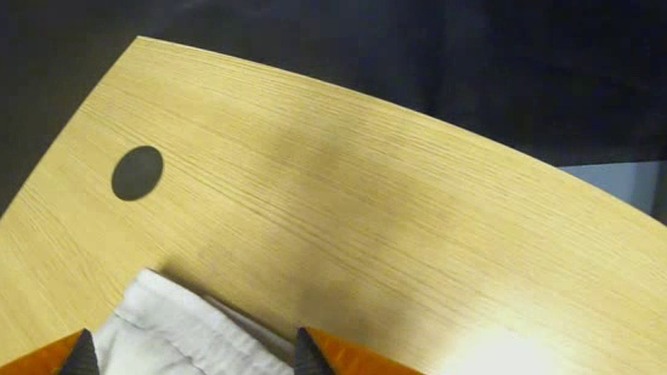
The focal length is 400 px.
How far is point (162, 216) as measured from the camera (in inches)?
10.33

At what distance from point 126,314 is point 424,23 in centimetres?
56.2

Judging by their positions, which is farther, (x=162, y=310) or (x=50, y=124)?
(x=50, y=124)

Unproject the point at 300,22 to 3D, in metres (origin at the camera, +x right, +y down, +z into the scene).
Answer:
(-0.028, -0.238, 0.463)

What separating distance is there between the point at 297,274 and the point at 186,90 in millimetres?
209

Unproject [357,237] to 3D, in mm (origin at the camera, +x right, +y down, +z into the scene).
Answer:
(16, 33, 232)

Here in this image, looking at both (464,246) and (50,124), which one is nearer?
(464,246)

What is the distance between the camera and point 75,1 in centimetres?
27.4

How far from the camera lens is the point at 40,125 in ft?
1.006

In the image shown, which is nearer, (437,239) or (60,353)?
(60,353)

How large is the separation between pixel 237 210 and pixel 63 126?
24.8cm

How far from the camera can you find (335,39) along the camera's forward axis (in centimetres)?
50.0

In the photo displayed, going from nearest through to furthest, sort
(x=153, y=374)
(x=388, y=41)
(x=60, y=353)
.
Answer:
(x=60, y=353) → (x=153, y=374) → (x=388, y=41)

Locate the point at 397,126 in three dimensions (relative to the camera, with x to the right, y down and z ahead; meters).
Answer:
(0.045, -0.045, 0.260)

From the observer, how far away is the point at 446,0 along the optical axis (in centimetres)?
52.2

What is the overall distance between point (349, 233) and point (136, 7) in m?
0.350

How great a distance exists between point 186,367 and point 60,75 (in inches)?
13.07

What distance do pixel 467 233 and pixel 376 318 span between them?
0.244 feet

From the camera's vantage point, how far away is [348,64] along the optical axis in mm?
535

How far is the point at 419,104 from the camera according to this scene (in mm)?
634

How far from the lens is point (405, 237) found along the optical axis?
0.746 ft

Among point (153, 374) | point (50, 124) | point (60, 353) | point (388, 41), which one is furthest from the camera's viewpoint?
point (388, 41)

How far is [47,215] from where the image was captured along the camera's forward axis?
0.284 meters
